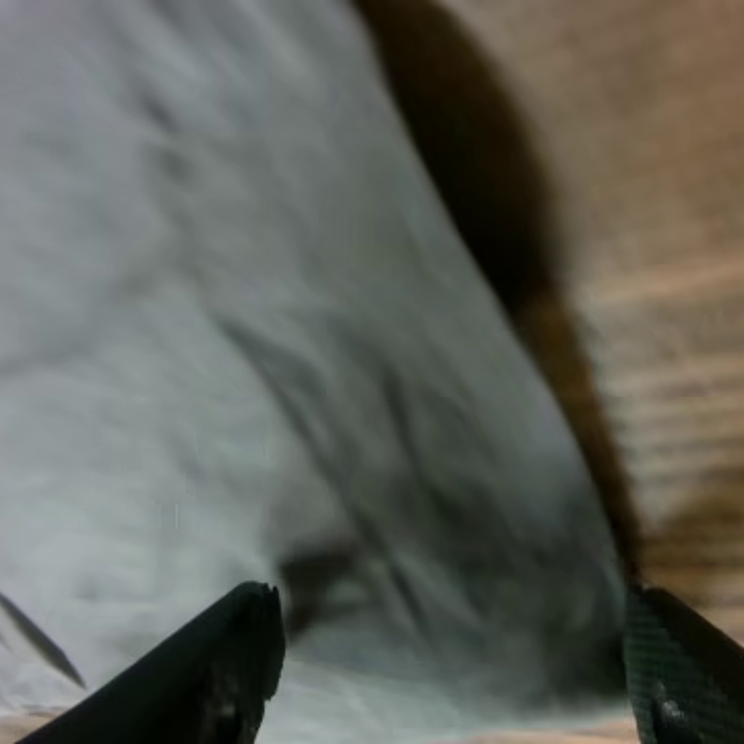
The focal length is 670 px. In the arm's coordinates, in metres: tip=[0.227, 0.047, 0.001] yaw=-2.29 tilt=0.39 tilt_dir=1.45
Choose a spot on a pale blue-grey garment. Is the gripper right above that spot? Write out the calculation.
Pale blue-grey garment: at (172, 389)
Going straight down, the gripper lands at: (474, 557)
Error right in the image ≈ -0.050 m
Error up in the image ≈ 0.020 m
Image right, in the arm's axes = (cos(yaw), sin(yaw)) = (cos(-2.29), sin(-2.29)) = (-0.659, -0.752)
Image up, in the arm's axes = (-sin(yaw), cos(yaw)) = (0.752, -0.659)
Move = error right × image right + error up × image up = -0.050 × (-0.659, -0.752) + 0.020 × (0.752, -0.659) = (0.048, 0.024) m
Goal = tip + move = (0.227, 0.047) + (0.048, 0.024) = (0.275, 0.071) m
Distance to move = √(0.048² + 0.024²) = 0.054 m
Lined up (within 0.02 m)? 0.054 ≥ 0.02, so no
